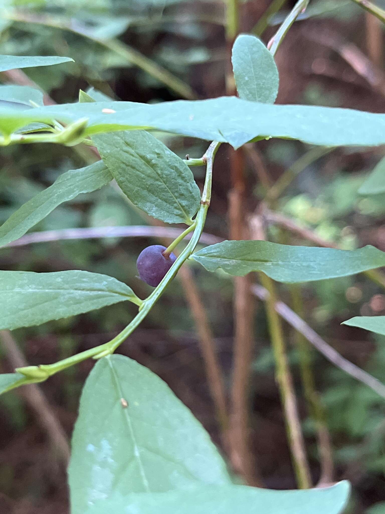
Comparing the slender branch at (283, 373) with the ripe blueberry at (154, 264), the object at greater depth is the slender branch.
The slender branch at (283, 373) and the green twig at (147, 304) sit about 6 inches from each other.
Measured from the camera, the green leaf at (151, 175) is 5 inches away.
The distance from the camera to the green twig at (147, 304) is 5 inches.
